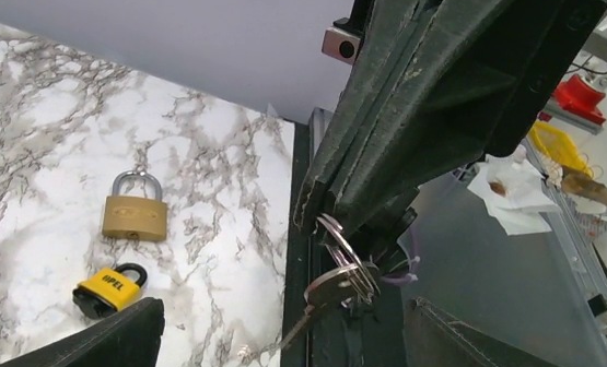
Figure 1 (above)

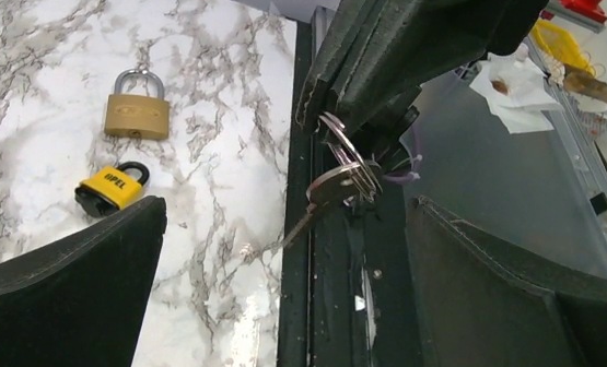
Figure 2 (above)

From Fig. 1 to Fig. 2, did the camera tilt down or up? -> down
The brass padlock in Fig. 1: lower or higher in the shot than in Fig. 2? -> lower
